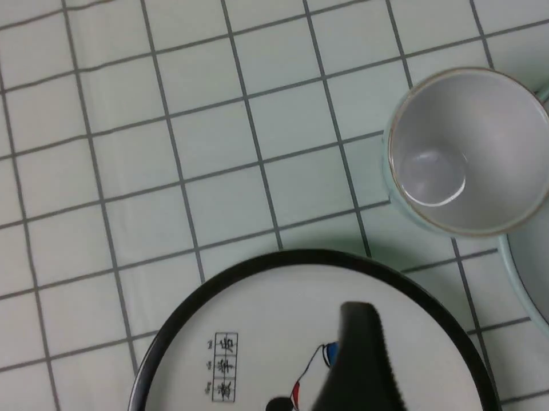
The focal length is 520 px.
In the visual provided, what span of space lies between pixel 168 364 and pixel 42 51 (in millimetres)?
204

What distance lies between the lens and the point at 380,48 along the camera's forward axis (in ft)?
1.011

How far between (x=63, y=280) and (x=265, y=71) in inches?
6.73

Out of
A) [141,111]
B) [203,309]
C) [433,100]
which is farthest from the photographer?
[141,111]

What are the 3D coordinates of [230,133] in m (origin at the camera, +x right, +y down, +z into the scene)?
(-0.026, -0.043, 0.307)

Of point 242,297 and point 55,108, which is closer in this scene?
point 242,297

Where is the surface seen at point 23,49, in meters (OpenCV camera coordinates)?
(-0.153, -0.095, 0.321)

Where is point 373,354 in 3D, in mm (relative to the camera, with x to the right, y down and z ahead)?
(18, 27, 92)

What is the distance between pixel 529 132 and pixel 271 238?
143 mm

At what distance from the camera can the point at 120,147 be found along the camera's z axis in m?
0.310

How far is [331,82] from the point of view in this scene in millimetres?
307

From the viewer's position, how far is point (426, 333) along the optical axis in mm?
273

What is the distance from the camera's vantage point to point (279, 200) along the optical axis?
300 millimetres

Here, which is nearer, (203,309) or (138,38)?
(203,309)

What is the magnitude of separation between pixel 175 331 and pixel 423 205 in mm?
154

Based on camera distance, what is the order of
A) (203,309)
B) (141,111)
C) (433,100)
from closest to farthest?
(433,100) → (203,309) → (141,111)

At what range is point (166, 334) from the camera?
272 mm

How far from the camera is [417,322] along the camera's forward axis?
27.3 cm

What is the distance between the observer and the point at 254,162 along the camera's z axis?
0.304 meters

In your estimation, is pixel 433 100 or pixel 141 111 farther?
pixel 141 111

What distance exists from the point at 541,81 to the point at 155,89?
227mm

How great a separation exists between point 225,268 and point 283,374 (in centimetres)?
6.8

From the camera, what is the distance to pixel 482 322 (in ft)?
0.939
